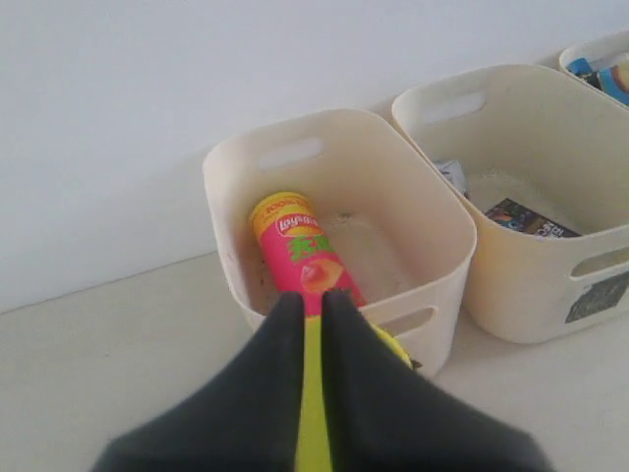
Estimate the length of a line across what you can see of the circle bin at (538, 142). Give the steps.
Real size ≈ 26.7 cm
Opposite edges: (492, 68), (590, 325)
Size in pixels = √((590 − 492)² + (325 − 68)²) = 275 px
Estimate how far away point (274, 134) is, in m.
0.486
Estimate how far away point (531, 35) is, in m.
0.502
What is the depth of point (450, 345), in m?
0.412
